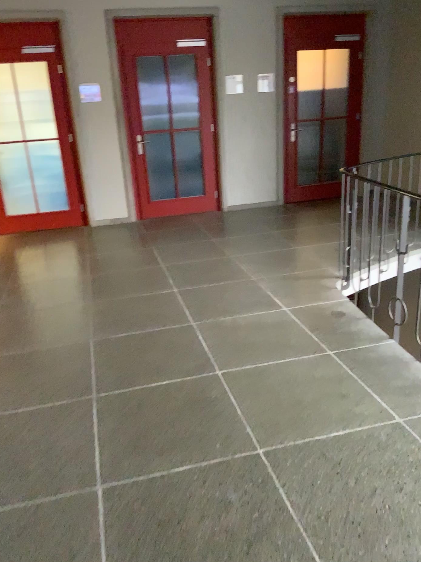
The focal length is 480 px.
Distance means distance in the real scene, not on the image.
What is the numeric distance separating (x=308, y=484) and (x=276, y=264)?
267cm

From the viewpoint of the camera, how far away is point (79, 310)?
3664 mm

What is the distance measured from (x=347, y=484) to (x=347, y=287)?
6.23ft

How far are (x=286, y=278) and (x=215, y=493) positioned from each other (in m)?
2.41

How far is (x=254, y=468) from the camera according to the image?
2.01m

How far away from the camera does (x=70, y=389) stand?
2639mm

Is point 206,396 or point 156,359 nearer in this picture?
point 206,396

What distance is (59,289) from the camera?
410 cm

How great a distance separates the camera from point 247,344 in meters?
3.02

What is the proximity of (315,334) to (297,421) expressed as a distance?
3.02ft

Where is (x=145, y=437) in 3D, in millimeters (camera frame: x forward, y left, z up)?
(2233, 299, -717)

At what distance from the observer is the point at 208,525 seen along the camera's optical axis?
175 centimetres

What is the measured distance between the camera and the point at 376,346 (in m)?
2.93

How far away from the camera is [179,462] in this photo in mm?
2069

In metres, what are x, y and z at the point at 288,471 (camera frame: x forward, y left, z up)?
(1.99, -0.32, -0.78)

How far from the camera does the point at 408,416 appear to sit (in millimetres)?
2267

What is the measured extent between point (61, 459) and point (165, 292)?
1942 mm

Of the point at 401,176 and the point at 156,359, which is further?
the point at 401,176

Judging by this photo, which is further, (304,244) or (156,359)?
(304,244)

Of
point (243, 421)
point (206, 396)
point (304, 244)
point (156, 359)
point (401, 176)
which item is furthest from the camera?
point (304, 244)

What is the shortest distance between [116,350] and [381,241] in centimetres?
263

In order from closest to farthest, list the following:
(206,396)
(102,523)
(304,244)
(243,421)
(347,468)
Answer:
1. (102,523)
2. (347,468)
3. (243,421)
4. (206,396)
5. (304,244)

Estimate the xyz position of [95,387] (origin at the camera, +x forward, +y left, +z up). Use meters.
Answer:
(2.65, 0.63, -0.58)
